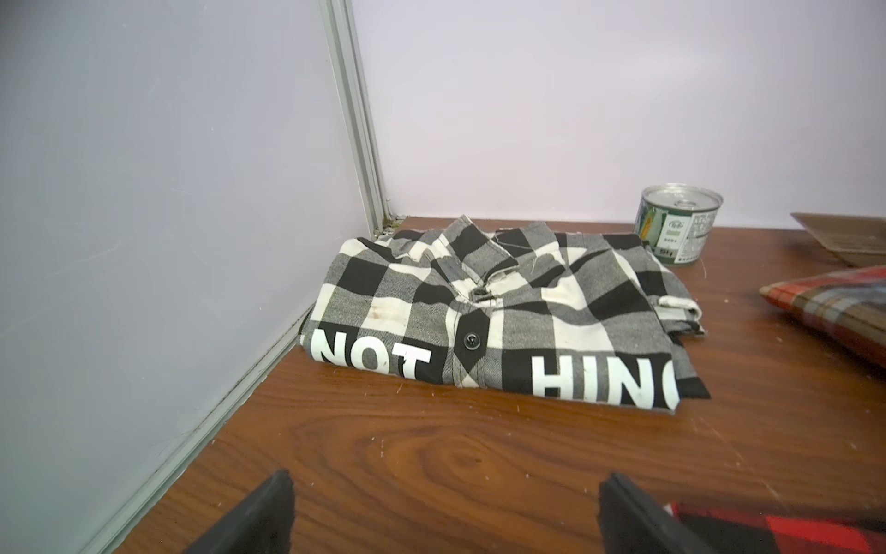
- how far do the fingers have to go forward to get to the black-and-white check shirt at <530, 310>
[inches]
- 6 inches
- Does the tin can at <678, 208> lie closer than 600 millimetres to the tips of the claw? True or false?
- true
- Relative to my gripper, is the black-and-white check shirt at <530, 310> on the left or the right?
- right
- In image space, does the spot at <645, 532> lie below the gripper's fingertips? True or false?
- true
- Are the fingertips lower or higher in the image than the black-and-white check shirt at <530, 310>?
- lower
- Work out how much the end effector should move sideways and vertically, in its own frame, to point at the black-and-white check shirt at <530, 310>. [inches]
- right: 3 inches, then down: 2 inches
